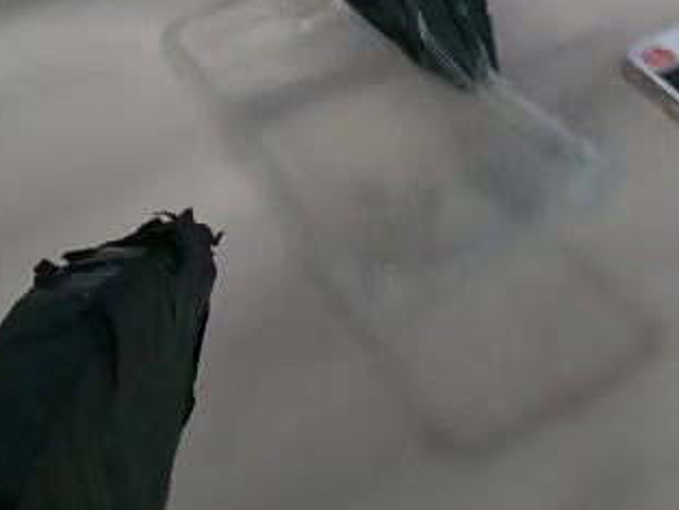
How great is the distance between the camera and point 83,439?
6.9 centimetres

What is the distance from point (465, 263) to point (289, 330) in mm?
47

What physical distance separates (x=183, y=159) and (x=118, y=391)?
0.180 meters

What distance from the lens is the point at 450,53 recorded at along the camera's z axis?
20.3 cm

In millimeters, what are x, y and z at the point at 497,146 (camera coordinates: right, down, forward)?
(46, -32, 245)

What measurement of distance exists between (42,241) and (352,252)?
0.081m

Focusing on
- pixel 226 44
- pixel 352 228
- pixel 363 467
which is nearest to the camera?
pixel 363 467

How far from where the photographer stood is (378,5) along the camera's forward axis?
0.678ft

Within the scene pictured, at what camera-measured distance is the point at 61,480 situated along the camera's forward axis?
0.217 ft

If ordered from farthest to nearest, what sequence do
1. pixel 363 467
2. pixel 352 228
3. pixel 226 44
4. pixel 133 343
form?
pixel 226 44
pixel 352 228
pixel 363 467
pixel 133 343

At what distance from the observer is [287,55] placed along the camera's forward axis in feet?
0.923

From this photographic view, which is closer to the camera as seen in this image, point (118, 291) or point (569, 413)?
point (118, 291)

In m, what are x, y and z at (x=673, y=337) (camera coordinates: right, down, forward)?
(0.079, 0.019, 0.199)

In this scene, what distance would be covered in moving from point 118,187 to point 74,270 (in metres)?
0.163

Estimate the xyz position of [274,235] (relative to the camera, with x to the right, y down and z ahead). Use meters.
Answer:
(-0.016, -0.006, 0.227)

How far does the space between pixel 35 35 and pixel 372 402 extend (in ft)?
0.602

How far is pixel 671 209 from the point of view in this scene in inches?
8.89

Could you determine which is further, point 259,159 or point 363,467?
point 259,159

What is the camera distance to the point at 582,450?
0.182 m

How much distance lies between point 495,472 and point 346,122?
0.118m

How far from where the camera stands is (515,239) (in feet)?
0.729

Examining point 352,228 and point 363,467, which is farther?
point 352,228

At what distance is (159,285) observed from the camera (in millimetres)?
87
